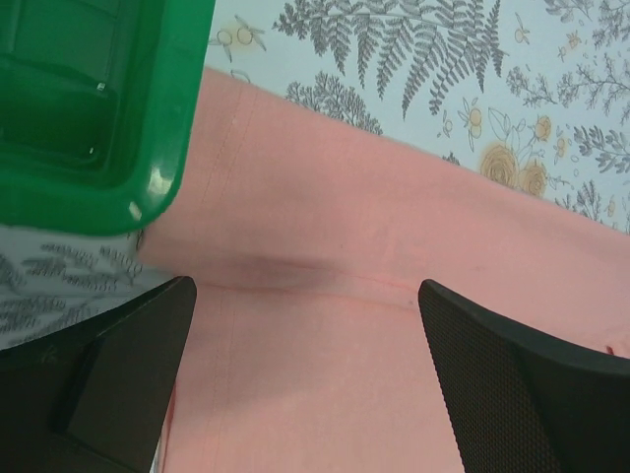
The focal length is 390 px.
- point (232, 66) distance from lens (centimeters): 16.2
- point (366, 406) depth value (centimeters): 22.1
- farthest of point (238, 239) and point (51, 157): point (238, 239)
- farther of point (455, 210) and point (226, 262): point (455, 210)
